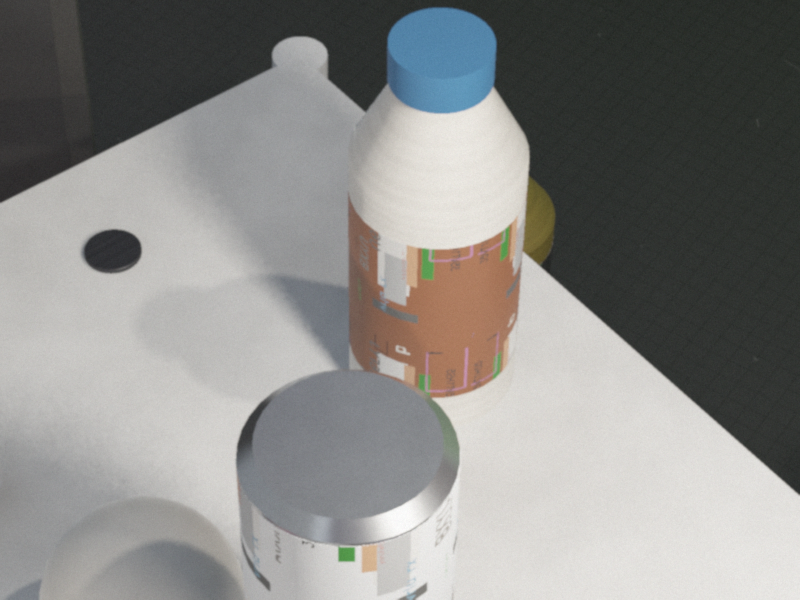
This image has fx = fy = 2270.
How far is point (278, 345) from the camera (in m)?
0.73
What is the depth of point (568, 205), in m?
1.24
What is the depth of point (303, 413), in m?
0.54
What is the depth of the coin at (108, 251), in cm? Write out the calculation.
Physical span ~ 1.9 cm
Edge pixels: (84, 251), (141, 251)
Apparent span = 141 - 84 = 57 px
Depth = focal length * physical span / apparent span = 2270 * 1.9 / 57 = 75.7 cm
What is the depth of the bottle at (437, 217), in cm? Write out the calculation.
Physical span ~ 5.1 cm
Edge pixels: (348, 217), (524, 217)
Apparent span = 524 - 348 = 176 px
Depth = focal length * physical span / apparent span = 2270 * 5.1 / 176 = 65.8 cm
